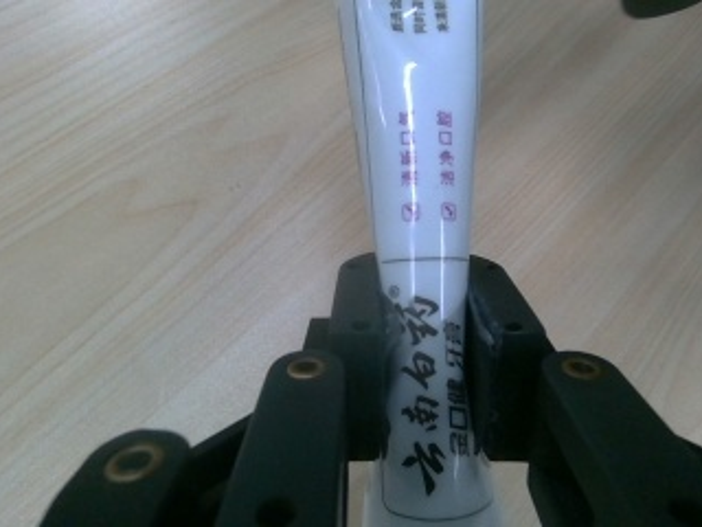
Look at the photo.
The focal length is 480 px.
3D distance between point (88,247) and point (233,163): 5.7cm
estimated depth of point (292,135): 18.5cm
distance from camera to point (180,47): 19.7cm
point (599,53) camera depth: 20.7cm
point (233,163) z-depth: 17.9cm
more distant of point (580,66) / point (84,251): Point (580,66)
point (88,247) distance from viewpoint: 16.6cm
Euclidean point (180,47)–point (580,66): 17.0cm
